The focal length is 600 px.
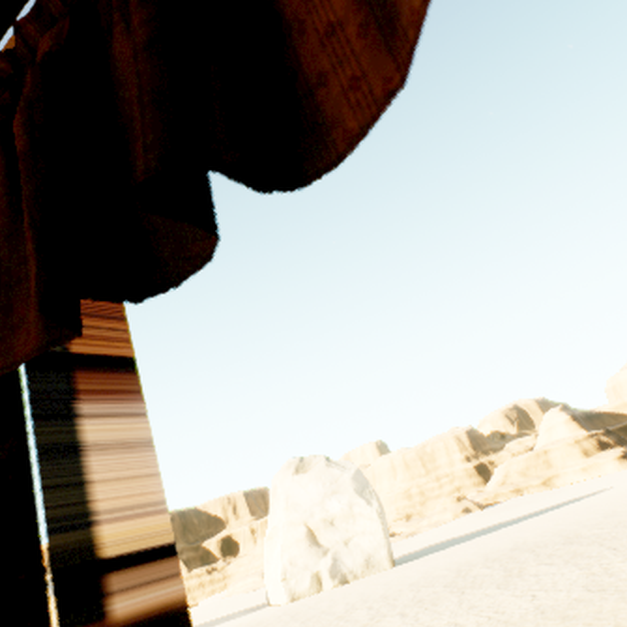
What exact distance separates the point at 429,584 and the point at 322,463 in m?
18.0

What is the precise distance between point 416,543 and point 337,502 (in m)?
22.9

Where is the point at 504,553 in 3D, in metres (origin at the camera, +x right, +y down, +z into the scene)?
(6.22, 7.92, 21.22)

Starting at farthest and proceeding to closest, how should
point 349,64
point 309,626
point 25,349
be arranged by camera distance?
point 309,626
point 25,349
point 349,64

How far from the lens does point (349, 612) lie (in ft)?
59.4

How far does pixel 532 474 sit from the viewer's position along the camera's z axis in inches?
3001

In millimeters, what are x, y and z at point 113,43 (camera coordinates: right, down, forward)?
(-260, -349, 733)

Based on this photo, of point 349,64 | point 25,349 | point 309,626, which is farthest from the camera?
point 309,626

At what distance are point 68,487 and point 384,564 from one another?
1355 inches

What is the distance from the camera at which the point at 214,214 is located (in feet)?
1.93

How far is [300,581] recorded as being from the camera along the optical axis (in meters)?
31.6

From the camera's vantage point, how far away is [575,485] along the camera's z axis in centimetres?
6901

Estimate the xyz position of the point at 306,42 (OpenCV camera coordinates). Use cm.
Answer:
(-1, -26, 56)

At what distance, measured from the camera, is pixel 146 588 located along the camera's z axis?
0.81 m

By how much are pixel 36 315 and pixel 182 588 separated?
1.43 ft

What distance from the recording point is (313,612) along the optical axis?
21577 mm

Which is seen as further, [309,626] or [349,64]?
[309,626]

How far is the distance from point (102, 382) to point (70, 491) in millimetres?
176

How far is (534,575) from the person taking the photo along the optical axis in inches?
550

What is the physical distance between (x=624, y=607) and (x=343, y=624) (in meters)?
9.07

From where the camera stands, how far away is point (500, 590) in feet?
43.8
